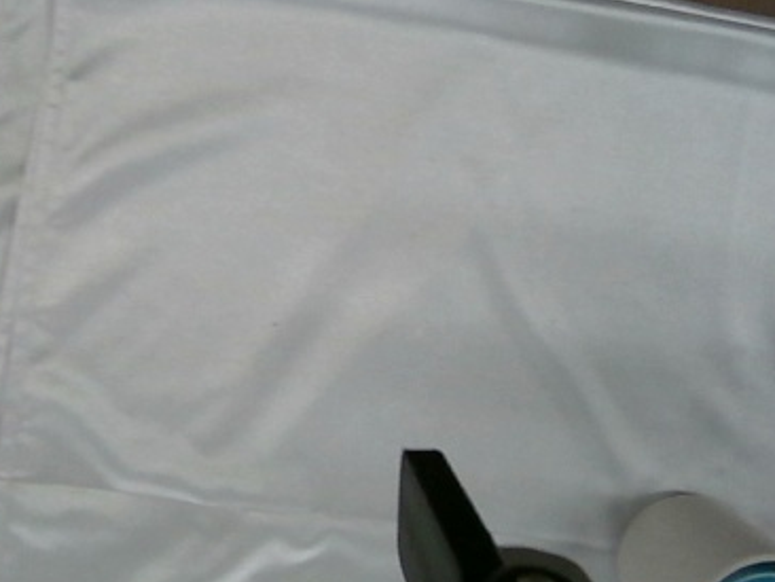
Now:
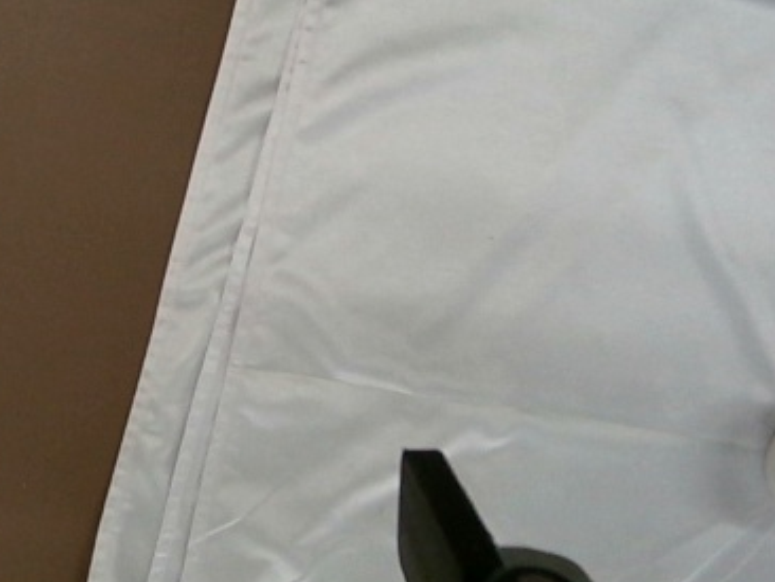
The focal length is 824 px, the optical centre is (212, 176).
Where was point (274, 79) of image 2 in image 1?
[20, 162]
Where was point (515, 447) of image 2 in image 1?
[326, 559]
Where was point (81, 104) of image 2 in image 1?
out of view
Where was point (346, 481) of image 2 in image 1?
out of view
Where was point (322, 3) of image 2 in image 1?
[66, 77]
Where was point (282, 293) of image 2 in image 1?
[47, 395]
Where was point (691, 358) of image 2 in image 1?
[519, 448]
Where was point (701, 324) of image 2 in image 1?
[527, 409]
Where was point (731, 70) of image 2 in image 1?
[528, 123]
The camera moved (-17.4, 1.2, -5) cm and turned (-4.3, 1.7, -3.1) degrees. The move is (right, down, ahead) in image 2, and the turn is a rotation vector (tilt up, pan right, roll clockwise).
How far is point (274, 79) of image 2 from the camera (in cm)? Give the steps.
In image 1: (20, 162)
Lens distortion: small
With the camera's turn undone = (20, 162) rotated by (4.3, -1.7, 3.1) degrees = (-4, 88)
Parallax in x = -4 − 274 = -278 px
Pixels from centre = -4 − 212 = -216 px
Depth = (focal length × move right − pixels from centre × move ahead) / parallax = (824 × (-17.4) − (-216) × (-5)) / (-278) = (-14337.6 − 1080) / (-278) = -15417.6 / (-278) = 55.5 cm
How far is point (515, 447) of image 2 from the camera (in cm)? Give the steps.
In image 1: (326, 559)
Lens distortion: small
With the camera's turn undone = (326, 559) rotated by (4.3, -1.7, 3.1) degrees = (280, 490)
Parallax in x = 280 − 515 = -235 px
Pixels from centre = 280 − 212 = 68 px
Depth = (focal length × move right − pixels from centre × move ahead) / parallax = (824 × (-17.4) − 68 × (-5)) / (-235) = (-14337.6 − (-340)) / (-235) = -13997.6 / (-235) = 59.6 cm
